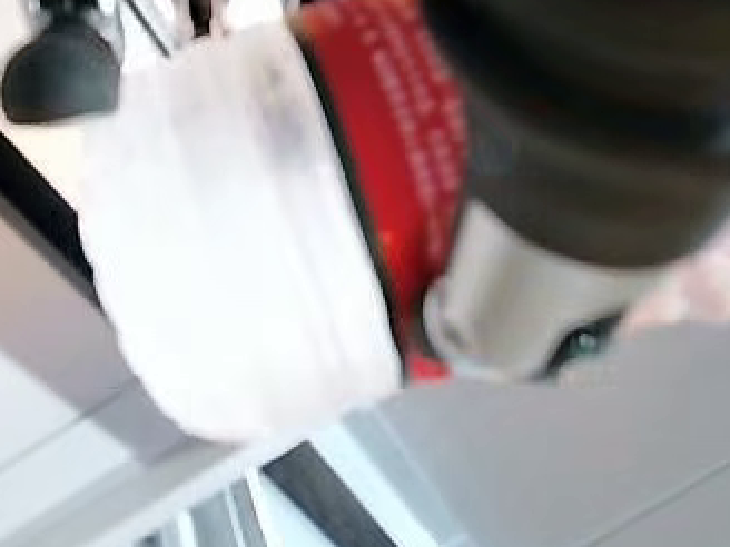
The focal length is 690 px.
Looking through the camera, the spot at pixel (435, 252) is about 106 mm away.
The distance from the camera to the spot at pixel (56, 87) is 98 mm.
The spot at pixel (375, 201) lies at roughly 102 mm from the camera.
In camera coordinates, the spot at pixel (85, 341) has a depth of 271 mm.
